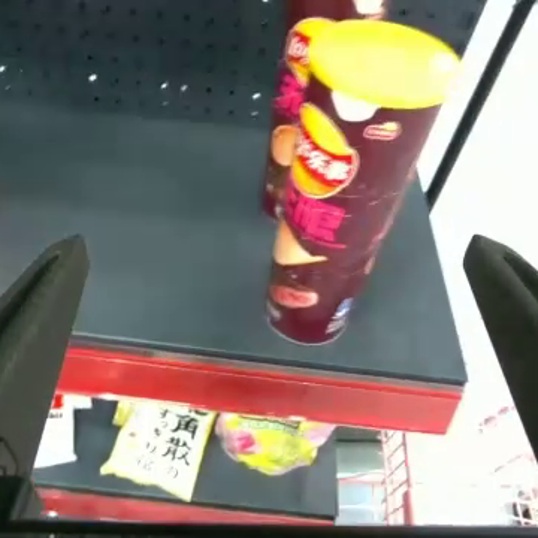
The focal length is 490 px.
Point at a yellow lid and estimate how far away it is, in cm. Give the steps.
Location: (381, 62)
Edge pixels: (312, 39), (448, 84)
Size in the image = √((448 - 312)² + (84 - 39)²) = 143 px
Physical size ≈ 6.2 cm
Depth = focal length × physical size / size in the image = 490 × 6.2 / 143 = 21.2 cm
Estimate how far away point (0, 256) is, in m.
0.399
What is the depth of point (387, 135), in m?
0.214
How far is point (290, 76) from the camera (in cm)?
34.2
